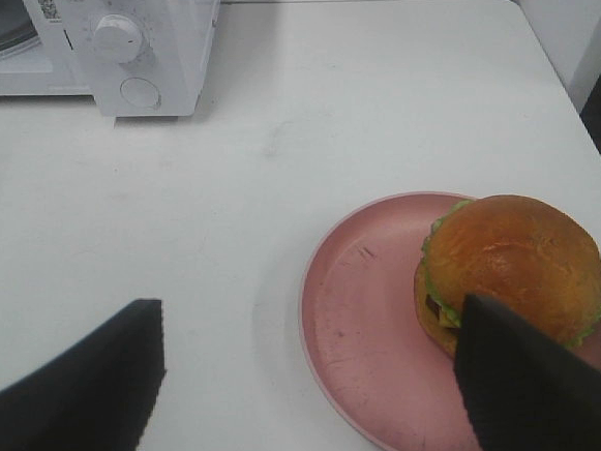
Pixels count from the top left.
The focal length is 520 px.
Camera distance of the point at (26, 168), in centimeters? 49.9 cm
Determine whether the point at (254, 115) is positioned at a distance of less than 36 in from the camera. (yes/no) yes
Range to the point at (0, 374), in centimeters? 37.3 cm
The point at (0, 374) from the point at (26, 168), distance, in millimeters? 209 mm
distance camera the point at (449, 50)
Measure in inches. 23.7 in
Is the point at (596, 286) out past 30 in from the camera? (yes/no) no
